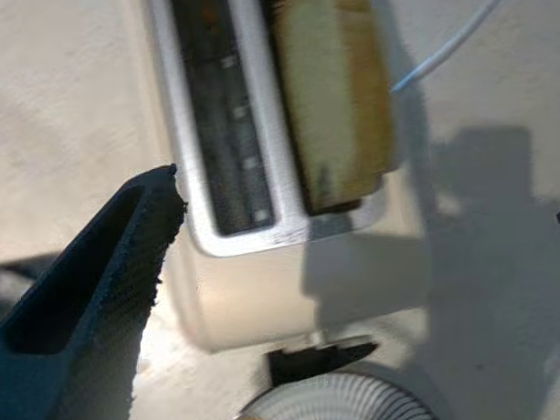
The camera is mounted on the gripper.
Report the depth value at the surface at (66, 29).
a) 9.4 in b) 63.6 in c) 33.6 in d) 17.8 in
d
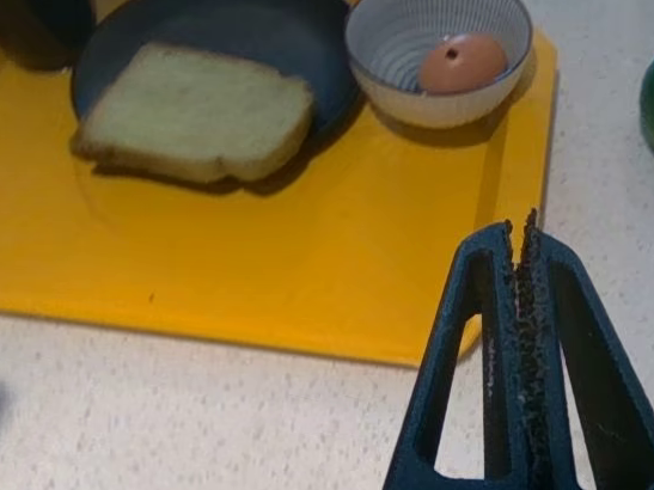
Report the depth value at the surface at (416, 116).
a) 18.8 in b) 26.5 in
a
